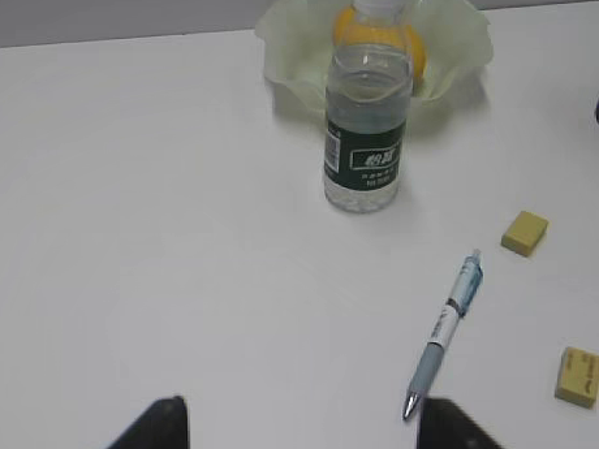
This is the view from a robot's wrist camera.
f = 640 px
> Looking at the front of a transparency of this image, is the bottle at column 369, row 77 on the right or left of the eraser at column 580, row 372?
left
> If the image gets a direction arrow showing which way the eraser must move to reach the gripper, does it point right or left?
left
> Using the usual image convention with the origin at the top-left corner, which has a smaller row index: the bottle at column 369, row 77 or the eraser?
the bottle
